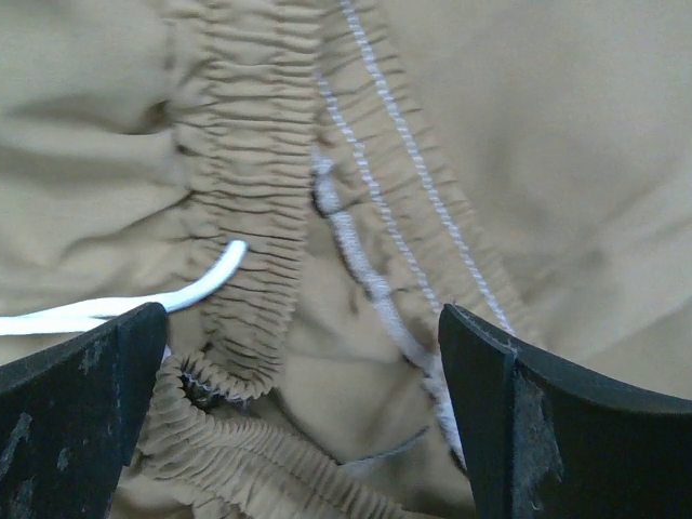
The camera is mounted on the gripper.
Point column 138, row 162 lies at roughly 13.1 cm from the camera.
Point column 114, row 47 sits 11.0 cm from the camera.
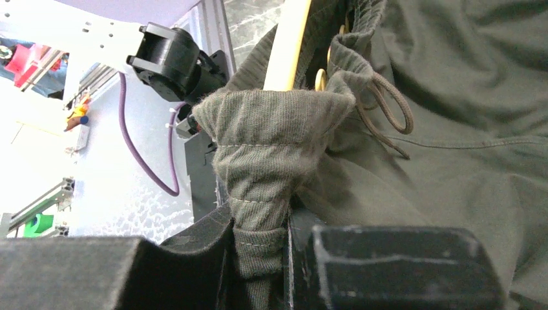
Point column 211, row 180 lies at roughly 43.4 cm from the camera.
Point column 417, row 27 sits 29.8 cm from the camera.
